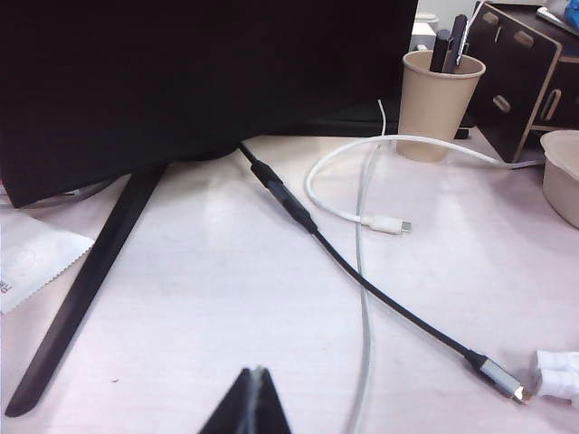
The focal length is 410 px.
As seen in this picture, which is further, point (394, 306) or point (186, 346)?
point (394, 306)

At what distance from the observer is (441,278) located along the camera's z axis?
291 millimetres

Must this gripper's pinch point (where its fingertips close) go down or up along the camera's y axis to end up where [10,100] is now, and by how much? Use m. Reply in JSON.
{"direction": "up", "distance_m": 0.104}

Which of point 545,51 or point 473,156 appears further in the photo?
point 473,156

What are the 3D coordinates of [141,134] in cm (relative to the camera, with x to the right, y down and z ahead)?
(-11.0, -5.9, 29.0)

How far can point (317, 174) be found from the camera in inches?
15.54

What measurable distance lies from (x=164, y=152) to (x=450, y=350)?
0.24 metres

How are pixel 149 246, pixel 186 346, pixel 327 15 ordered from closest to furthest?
pixel 186 346, pixel 149 246, pixel 327 15

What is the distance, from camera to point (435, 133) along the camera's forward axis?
15.82 inches

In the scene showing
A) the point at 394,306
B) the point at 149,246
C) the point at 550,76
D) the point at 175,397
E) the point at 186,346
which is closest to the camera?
the point at 175,397

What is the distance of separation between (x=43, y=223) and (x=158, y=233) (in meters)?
0.09

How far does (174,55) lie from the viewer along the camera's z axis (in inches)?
10.68

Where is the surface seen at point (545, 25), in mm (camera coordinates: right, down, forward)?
(258, -200, 427)

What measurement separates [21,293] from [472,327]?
0.29 meters

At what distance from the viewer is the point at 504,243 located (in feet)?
1.06

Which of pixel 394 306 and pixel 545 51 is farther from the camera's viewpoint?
pixel 545 51

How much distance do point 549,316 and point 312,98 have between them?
0.25 m

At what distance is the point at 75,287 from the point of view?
10.60 inches

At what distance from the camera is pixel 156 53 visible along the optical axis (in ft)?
0.87

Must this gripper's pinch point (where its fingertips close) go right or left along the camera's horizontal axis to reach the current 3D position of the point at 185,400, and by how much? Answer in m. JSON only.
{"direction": "left", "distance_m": 0.048}

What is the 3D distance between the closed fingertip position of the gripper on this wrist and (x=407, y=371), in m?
0.16

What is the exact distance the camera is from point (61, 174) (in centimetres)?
27.3

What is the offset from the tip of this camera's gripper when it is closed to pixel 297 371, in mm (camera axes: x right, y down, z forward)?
(9, 47, 134)

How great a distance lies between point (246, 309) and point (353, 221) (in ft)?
0.40

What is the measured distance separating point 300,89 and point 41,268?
0.793 feet

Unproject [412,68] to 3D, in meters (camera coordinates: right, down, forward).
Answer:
(0.105, -0.136, 0.374)

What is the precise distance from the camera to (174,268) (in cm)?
28.9
